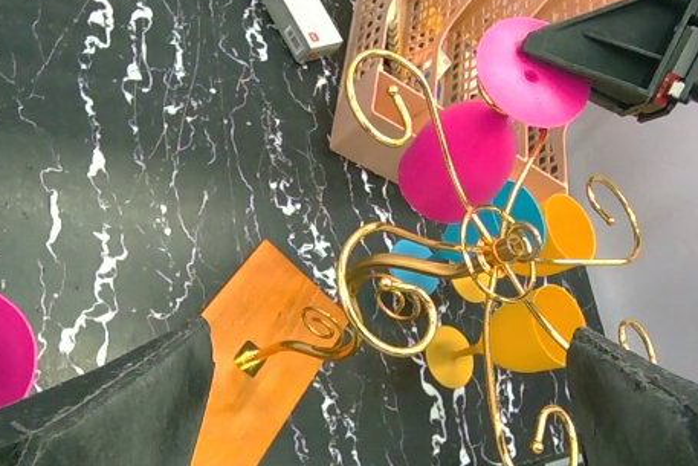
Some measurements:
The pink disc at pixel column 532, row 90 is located 261 mm from the end effector's fingertips.
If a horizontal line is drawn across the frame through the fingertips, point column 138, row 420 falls below it.
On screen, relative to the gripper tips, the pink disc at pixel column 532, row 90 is higher.
